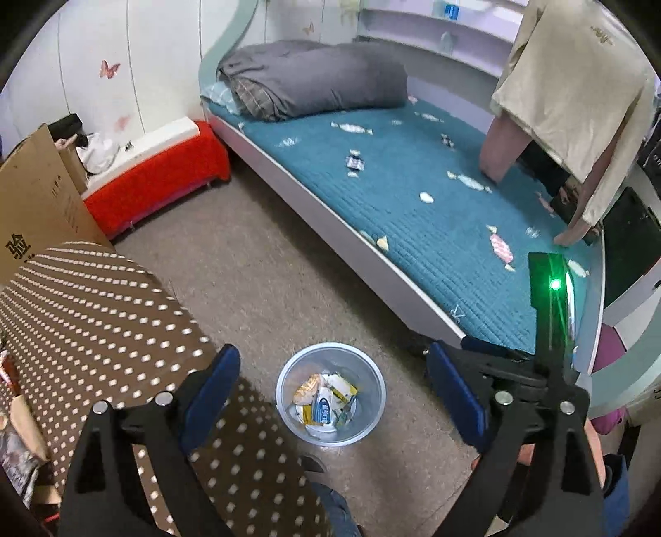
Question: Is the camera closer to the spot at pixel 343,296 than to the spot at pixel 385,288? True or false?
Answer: False

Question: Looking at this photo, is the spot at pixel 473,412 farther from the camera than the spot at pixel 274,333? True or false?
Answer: False

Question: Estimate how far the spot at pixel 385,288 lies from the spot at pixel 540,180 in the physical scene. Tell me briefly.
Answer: Roughly 108.0 centimeters in a straight line.

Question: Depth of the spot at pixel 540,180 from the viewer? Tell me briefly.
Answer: Approximately 88.2 centimeters.

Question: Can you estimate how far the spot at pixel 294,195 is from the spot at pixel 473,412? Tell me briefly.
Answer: Just about 78.4 centimeters.

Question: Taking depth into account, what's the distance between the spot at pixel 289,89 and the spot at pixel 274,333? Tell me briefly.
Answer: Somewhere around 95.3 centimeters.

